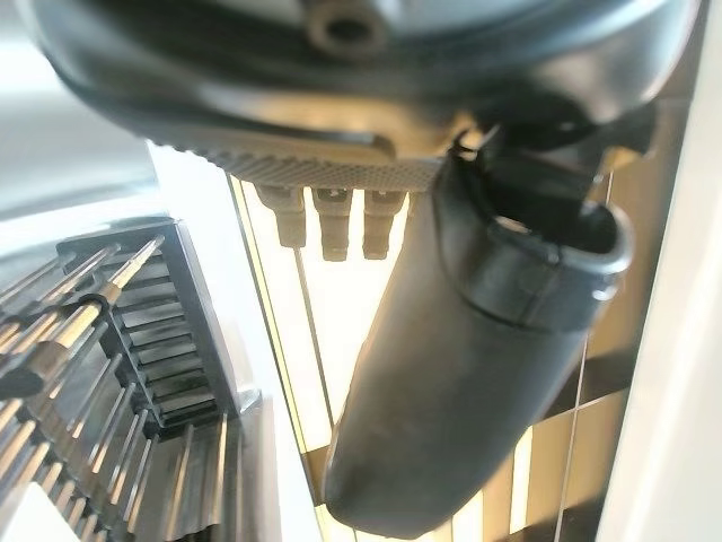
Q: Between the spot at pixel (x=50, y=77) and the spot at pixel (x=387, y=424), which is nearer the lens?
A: the spot at pixel (x=387, y=424)
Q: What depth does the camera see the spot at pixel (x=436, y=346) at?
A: 6.1 cm
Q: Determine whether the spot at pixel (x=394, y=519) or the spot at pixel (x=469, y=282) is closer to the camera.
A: the spot at pixel (x=469, y=282)
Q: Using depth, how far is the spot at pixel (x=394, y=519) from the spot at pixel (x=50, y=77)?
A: 38.0 cm
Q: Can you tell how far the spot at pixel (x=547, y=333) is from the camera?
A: 5.6 cm
